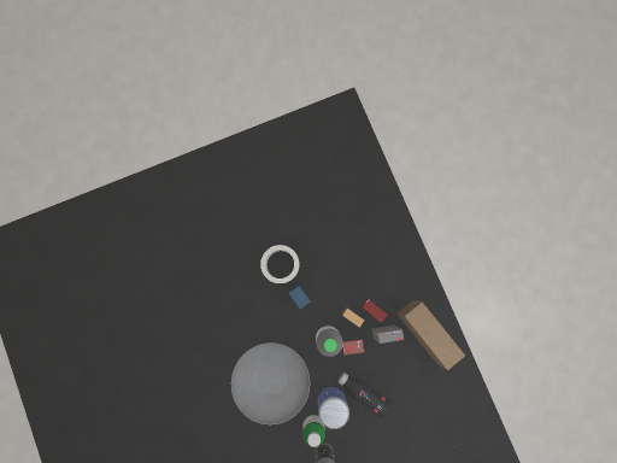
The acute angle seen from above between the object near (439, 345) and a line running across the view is 52 deg.
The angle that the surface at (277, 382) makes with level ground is 0 deg.
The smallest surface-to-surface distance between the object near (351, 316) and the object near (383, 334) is 0.03 metres.
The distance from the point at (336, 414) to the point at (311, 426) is 0.07 metres.
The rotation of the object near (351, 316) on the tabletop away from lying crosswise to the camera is 35 deg.
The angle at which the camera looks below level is 83 deg.
